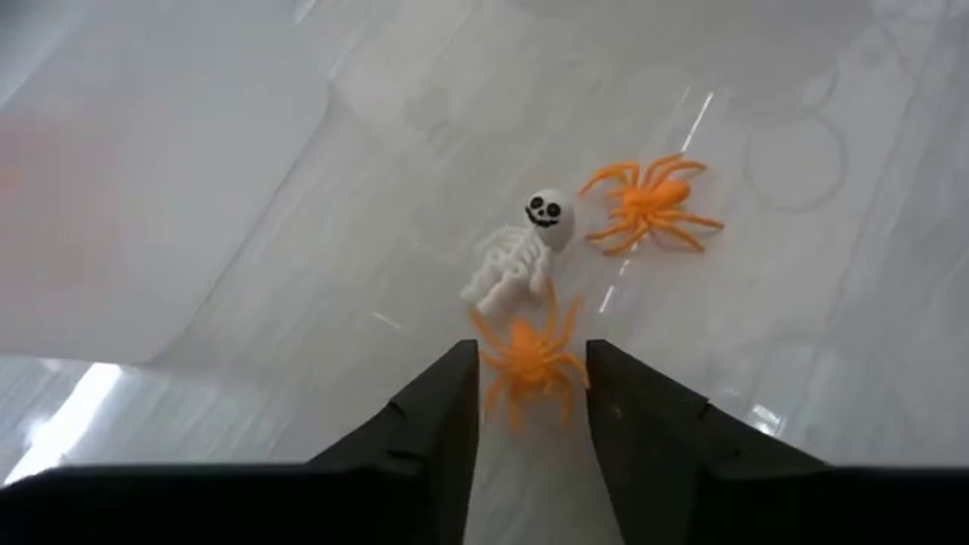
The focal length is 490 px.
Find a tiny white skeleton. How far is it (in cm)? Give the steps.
Position in the image: (523, 250)
Edge pixels: (487, 316), (554, 189)
Apparent span = √((554 - 487)² + (316 - 189)²) = 144 px
True span ≈ 3.4 cm
Depth = focal length × true span / apparent span = 490 × 3.4 / 144 = 11.6 cm
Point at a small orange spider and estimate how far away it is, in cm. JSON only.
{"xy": [529, 356], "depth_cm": 11.4}
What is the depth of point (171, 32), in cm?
20.3
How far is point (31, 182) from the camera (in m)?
0.186
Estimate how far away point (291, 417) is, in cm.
12.5
